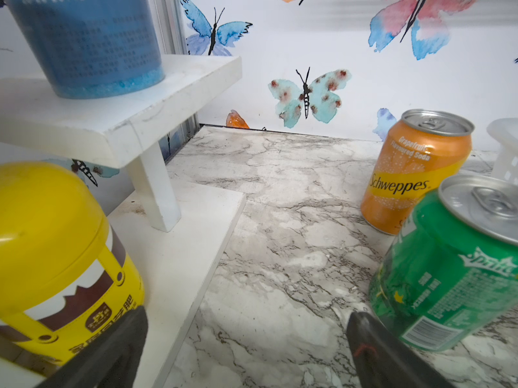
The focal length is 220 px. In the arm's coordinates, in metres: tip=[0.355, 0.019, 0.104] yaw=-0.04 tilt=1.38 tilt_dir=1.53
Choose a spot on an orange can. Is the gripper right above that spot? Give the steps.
Orange can: pixel (427, 147)
Going straight down, the gripper lands at: (247, 387)
Error right in the picture ≈ 0.153 m
Error up in the picture ≈ 0.124 m
Picture right, in the arm's axes = (cos(yaw), sin(yaw)) = (cos(-0.04), sin(-0.04)) = (0.999, -0.040)
Picture up, in the arm's axes = (-sin(yaw), cos(yaw)) = (0.040, 0.999)
Move = error right · picture right + error up · picture up = 0.153 · (0.999, -0.040) + 0.124 · (0.040, 0.999) = (0.158, 0.118) m
Goal = tip + move = (0.355, 0.019) + (0.158, 0.118) = (0.513, 0.137) m
Length of the move = √(0.158² + 0.118²) = 0.197 m
Lined up (within 0.02 m)? 0.197 ≥ 0.02, so no
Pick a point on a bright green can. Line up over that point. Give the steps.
Bright green can: pixel (467, 260)
Going straight down, the gripper lands at: (247, 387)
Error right in the picture ≈ 0.112 m
Error up in the picture ≈ 0.024 m
Picture right, in the arm's axes = (cos(yaw), sin(yaw)) = (cos(-0.04), sin(-0.04)) = (0.999, -0.040)
Picture up, in the arm's axes = (-sin(yaw), cos(yaw)) = (0.040, 0.999)
Move = error right · picture right + error up · picture up = 0.112 · (0.999, -0.040) + 0.024 · (0.040, 0.999) = (0.113, 0.019) m
Goal = tip + move = (0.355, 0.019) + (0.113, 0.019) = (0.468, 0.038) m
Length of the move = √(0.113² + 0.019²) = 0.115 m
Lined up to begin with (within 0.02 m)? 0.115 ≥ 0.02, so no
